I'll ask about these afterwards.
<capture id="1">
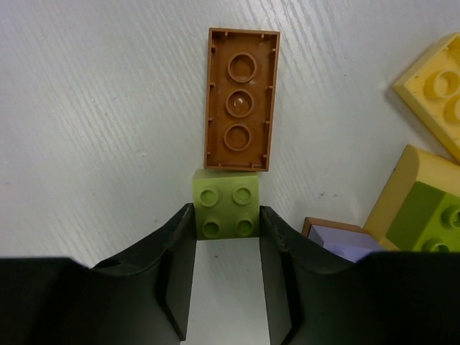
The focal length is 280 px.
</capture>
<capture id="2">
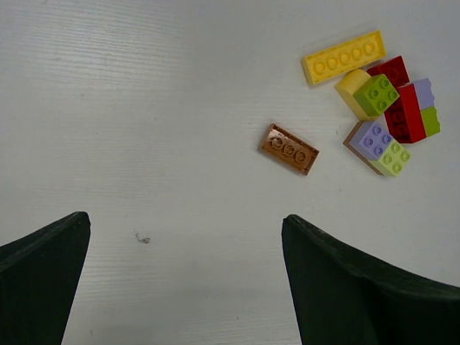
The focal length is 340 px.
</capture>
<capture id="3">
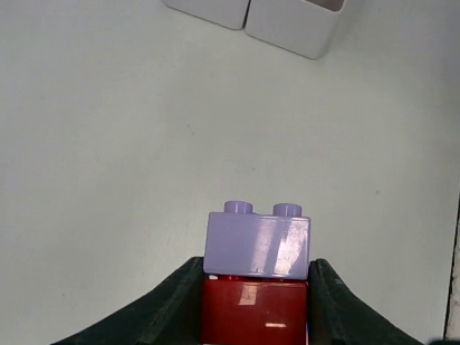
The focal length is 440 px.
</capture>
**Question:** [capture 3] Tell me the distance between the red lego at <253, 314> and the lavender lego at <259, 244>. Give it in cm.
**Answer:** 2.0

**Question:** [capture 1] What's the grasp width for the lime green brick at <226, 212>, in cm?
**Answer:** 3.1

